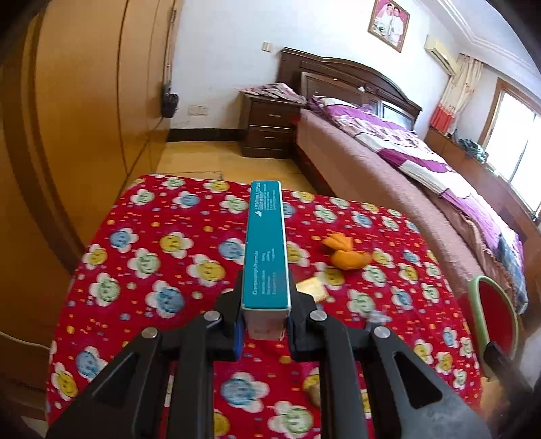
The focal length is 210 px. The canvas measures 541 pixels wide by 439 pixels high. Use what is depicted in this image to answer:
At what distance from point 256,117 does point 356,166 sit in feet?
2.83

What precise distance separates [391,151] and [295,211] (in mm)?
1064

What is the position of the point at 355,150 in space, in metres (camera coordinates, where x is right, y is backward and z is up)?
(0.484, -1.029, 0.405)

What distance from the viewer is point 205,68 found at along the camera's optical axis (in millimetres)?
1293

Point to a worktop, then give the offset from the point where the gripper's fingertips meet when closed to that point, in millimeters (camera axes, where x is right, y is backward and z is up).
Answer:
(151, 256), offset (-134, -81, -3)

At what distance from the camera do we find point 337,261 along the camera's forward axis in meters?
0.24

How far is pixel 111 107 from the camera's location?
1.325 ft

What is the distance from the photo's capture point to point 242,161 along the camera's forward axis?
1.57 m

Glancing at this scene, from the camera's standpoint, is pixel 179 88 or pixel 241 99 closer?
pixel 179 88

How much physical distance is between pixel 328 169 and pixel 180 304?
1217 mm

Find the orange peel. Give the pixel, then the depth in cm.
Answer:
[344,253], 24.2 cm

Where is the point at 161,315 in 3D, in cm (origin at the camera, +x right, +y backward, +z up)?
(-10.1, -16.6, -8.8)

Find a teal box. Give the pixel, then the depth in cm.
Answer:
[267,250], 9.1 cm

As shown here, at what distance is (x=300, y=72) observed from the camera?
1485mm

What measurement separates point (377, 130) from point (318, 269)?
1637mm

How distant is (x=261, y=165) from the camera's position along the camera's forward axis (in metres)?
1.58

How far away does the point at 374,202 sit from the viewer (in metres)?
0.90

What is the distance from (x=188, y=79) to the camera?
131.4 cm

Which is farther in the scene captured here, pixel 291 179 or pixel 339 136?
pixel 291 179

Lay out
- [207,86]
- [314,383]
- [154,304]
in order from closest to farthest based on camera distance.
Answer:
[314,383] → [154,304] → [207,86]
